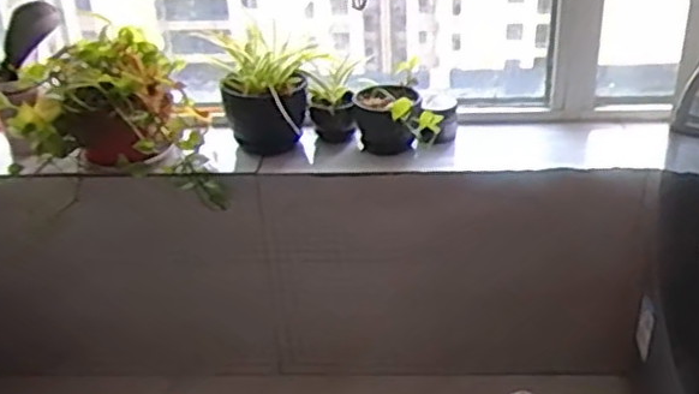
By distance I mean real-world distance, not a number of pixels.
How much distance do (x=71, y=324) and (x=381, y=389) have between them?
21.00 inches

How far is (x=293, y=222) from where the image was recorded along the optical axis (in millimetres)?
1203

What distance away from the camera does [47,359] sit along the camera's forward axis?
1.35m

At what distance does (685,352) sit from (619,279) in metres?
0.17

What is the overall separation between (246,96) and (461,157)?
1.122 feet

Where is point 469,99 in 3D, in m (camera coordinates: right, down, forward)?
(0.195, -0.160, 1.253)

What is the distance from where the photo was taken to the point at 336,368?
1327 mm

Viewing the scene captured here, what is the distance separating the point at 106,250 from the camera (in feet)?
4.14

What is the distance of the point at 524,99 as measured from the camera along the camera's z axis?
4.160ft

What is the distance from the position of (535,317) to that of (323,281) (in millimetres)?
352

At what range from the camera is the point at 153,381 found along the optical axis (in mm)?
1343

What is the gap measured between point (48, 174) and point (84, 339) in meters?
0.32

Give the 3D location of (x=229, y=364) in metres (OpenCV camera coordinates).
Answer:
(-0.205, 0.289, 1.345)

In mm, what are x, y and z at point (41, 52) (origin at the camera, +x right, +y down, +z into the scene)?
(-498, -235, 1283)

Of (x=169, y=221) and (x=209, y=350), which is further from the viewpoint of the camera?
(x=209, y=350)

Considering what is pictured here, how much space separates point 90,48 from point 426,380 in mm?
745

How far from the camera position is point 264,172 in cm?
119.3

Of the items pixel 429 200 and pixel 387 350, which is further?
pixel 387 350

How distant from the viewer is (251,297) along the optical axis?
1.29 meters

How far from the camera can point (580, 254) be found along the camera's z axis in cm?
119.6

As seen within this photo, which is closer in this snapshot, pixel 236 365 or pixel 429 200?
pixel 429 200
